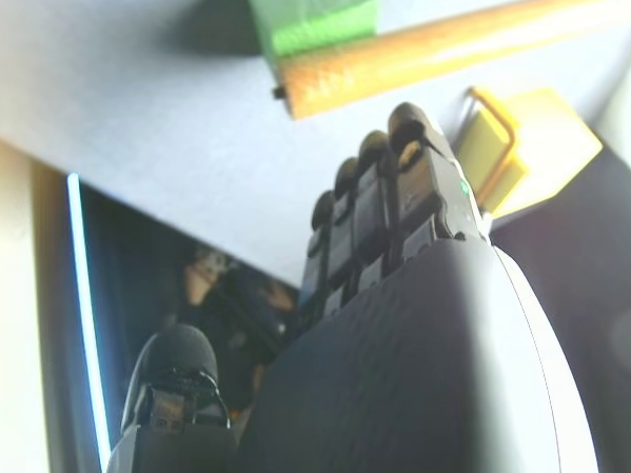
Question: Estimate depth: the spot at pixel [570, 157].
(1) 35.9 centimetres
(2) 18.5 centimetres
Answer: 1

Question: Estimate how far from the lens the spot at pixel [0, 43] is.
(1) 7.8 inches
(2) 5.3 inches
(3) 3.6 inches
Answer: 1

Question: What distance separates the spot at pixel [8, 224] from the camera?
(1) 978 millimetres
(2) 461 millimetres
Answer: 2

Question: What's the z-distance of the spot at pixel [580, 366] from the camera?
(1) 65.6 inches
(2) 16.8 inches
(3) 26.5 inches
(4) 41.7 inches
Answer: 3

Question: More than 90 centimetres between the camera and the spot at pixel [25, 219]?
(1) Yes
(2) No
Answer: 2

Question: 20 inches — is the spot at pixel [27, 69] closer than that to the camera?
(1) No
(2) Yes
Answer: 2

